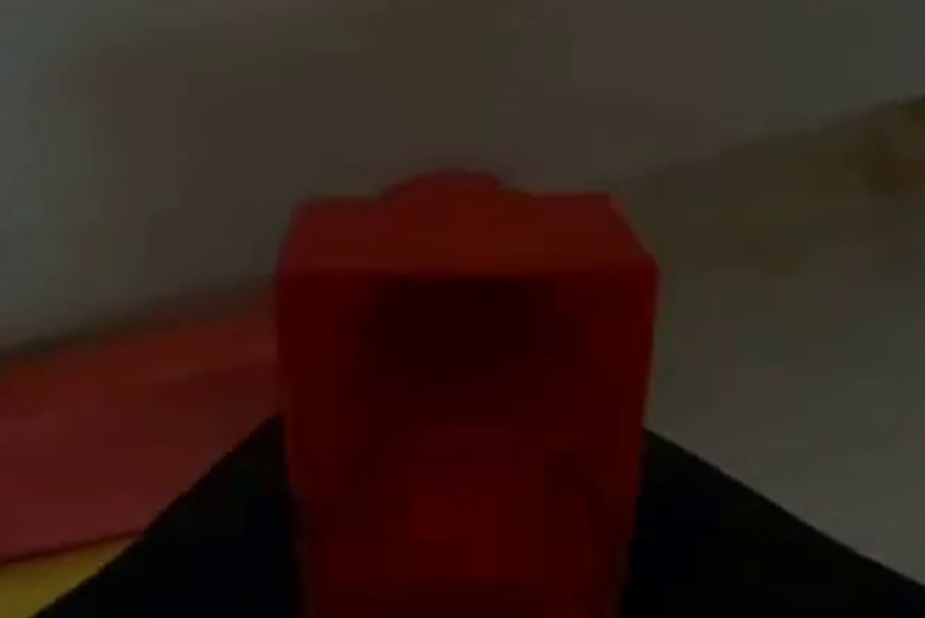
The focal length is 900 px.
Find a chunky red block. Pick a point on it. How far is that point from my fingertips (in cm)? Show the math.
Where the fingertips would meet: pixel (454, 450), depth ≈ 11.0 cm
Chunky red block: pixel (466, 286), depth ≈ 7.0 cm
Ahead = object depth − fingertip depth = 7.0 − 11.0 = -4.0 cm
Right of the fingertips ≈ -0.3 cm
Down from the fingertips ≈ -2.0 cm
Total distance = √(ahead² + right² + down²) = √((-4.0)² + (-0.3)² + (-2.0)²) = 4.5 cm
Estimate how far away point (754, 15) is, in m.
0.097
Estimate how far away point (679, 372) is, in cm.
11.6
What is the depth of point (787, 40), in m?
0.098
